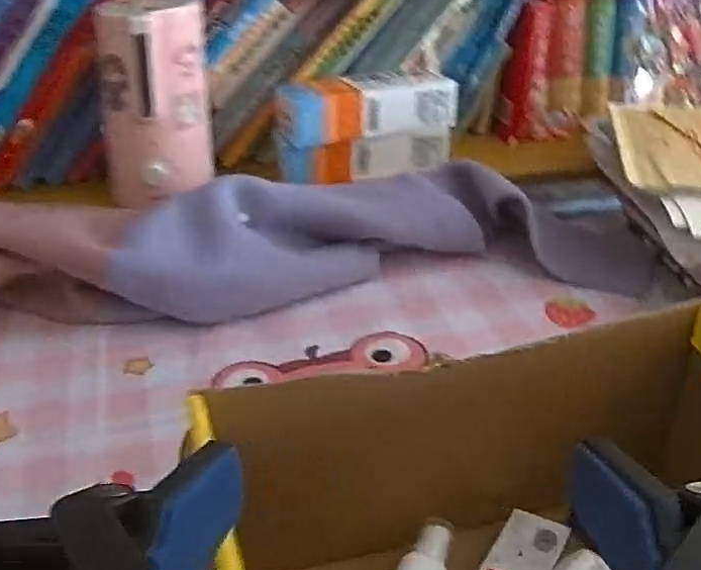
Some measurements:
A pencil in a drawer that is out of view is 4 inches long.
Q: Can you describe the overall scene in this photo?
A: A gripper with blue pads is held over an open brown box with a few white items inside, on a table with a pink and white checked cover. Behind the box lies a crumpled purple and pinkish-brown cloth. At the back are a pink cylinder, two small stacked boxes and a row of leaning books.
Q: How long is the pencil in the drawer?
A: 4 inches
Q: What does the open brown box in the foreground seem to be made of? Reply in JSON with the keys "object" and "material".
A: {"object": "open brown box", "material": "cardboard"}
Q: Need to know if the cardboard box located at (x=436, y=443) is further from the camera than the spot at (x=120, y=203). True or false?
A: false
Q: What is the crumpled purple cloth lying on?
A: The pink and white checked table cover
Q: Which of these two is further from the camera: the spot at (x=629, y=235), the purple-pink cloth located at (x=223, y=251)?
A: the spot at (x=629, y=235)
